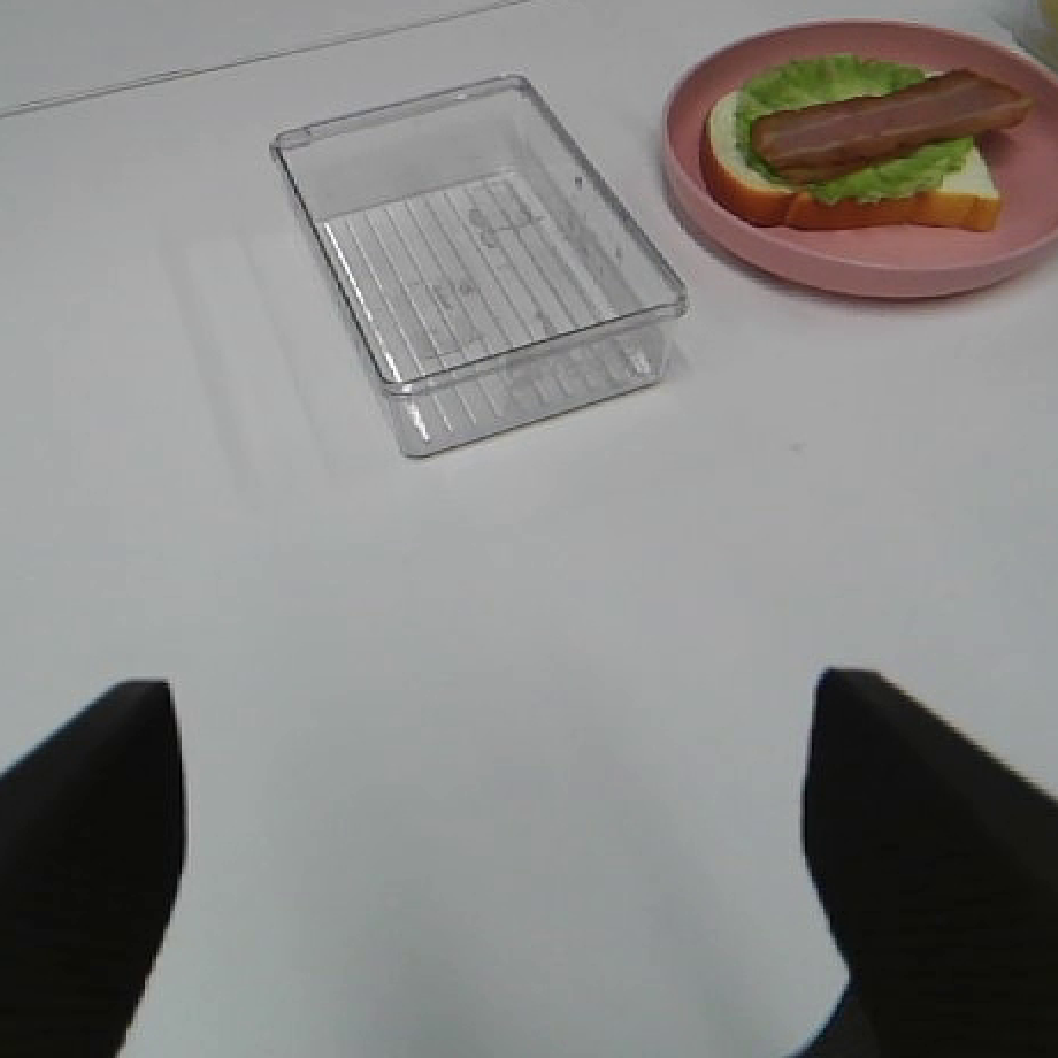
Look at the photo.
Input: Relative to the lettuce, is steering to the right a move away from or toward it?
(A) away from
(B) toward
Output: (B)
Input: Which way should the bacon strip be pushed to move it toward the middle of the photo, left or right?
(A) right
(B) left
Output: (B)
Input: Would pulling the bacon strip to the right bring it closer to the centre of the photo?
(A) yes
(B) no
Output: (B)
